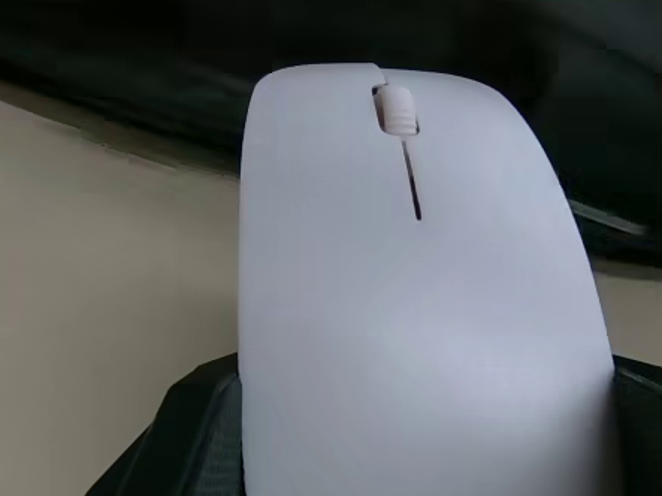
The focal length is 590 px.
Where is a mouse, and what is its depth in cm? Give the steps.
Location: (425, 363)
Edge pixels: (240, 353), (607, 337)
Apparent span = √((607 − 240)² + (353 − 337)²) = 367 px
Real span ≈ 5.5 cm
Distance from the camera = focal length × real span / apparent span = 590 × 5.5 / 367 = 8.8 cm
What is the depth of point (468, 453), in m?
0.08
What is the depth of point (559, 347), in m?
0.09
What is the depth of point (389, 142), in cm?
10.5
